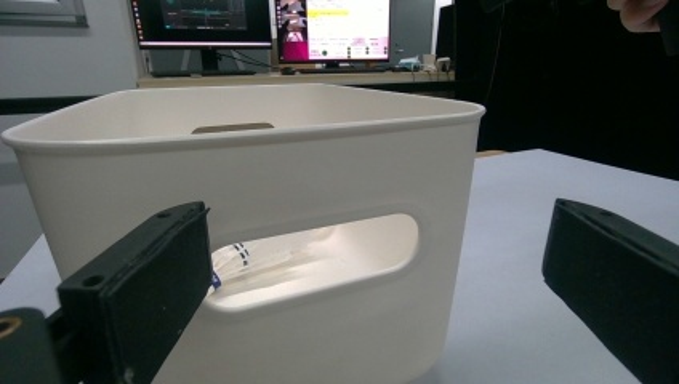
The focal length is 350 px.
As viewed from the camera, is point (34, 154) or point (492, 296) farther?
point (492, 296)

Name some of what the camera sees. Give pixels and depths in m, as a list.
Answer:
- bin (337, 178): 0.119 m
- shuttlecock (239, 261): 0.287 m

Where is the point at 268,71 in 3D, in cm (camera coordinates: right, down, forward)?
(-41.6, -69.9, 200.5)

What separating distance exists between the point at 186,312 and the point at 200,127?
0.288 meters

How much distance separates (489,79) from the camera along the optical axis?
58.44 inches

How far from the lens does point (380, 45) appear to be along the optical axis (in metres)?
1.905

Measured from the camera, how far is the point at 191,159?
0.099 meters

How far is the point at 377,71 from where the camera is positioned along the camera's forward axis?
1.847m

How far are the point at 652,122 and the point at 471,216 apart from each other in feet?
3.345

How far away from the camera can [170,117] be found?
318mm

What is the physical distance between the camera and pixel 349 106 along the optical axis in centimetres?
28.9

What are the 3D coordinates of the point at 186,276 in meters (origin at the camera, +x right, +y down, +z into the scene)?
(-0.034, 0.019, 0.078)

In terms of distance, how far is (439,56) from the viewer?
2.077 meters

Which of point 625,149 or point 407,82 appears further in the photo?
point 407,82

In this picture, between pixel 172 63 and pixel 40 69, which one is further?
pixel 172 63

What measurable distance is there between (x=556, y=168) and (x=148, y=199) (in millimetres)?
633

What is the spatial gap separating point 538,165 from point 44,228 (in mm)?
651

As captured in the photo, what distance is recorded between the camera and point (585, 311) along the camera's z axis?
79mm
